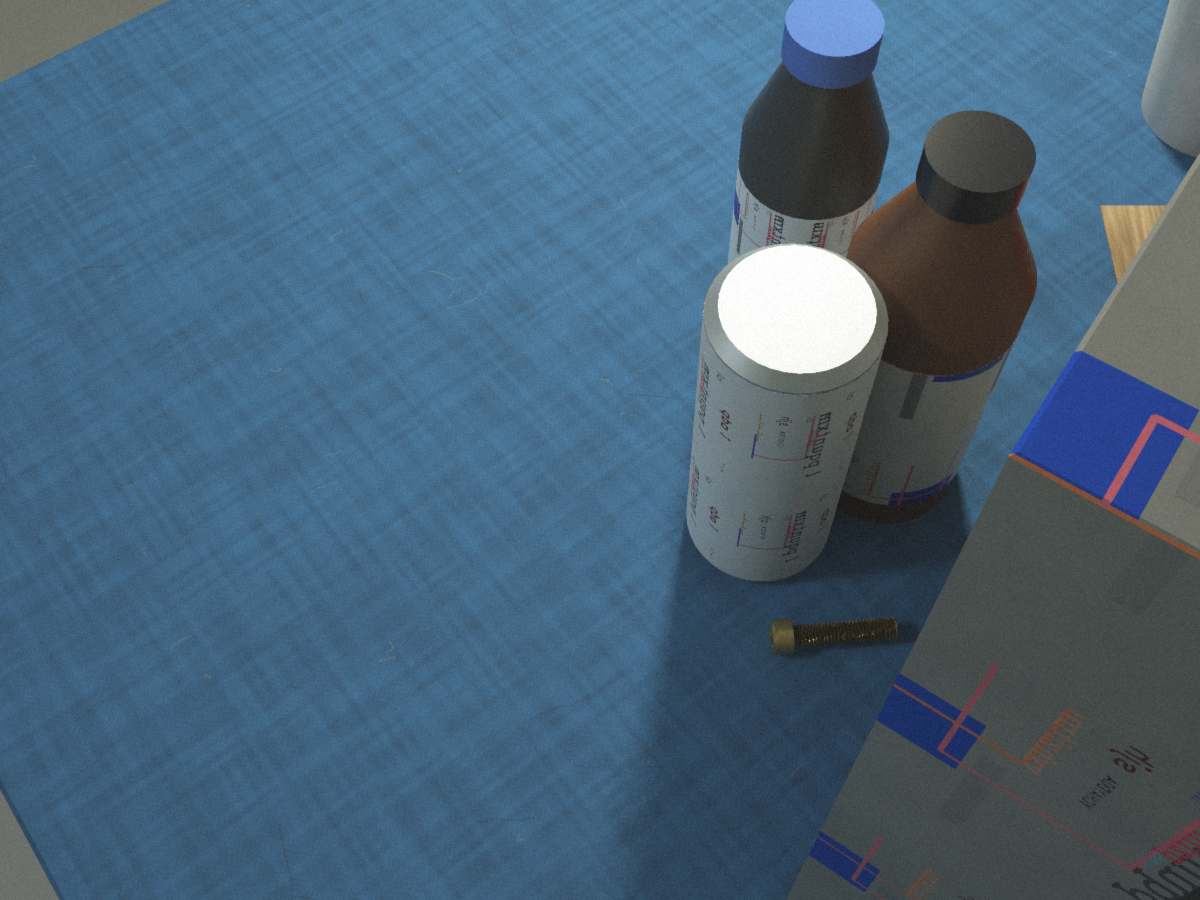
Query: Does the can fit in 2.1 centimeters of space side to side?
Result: No.
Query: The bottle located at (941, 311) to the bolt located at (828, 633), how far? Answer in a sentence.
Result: Taking depth into account, the bottle located at (941, 311) and the bolt located at (828, 633) are 13.1 centimeters apart.
